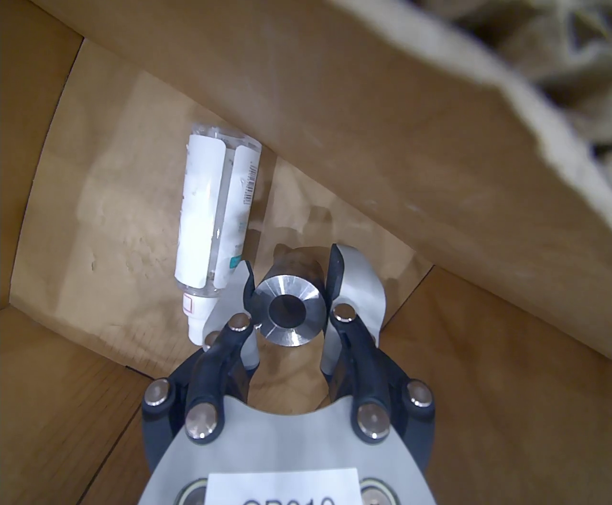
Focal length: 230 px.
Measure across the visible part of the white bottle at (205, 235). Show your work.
True size ~ 3.5 cm
Edge pixels: (179, 231), (243, 241)
Apparent size = sqrt((243 - 179)**2 + (241 - 231)**2) = 65 px
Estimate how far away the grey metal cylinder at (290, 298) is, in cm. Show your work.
True size ~ 3.3 cm
Edge pixels: (253, 298), (324, 298)
Apparent size = 324 - 253 = 71 px
Distance from the camera = focal length * true size / apparent size = 230 * 3.3 / 71 = 10.7 cm
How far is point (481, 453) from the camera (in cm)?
10.3
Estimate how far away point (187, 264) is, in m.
0.128
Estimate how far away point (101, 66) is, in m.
0.131
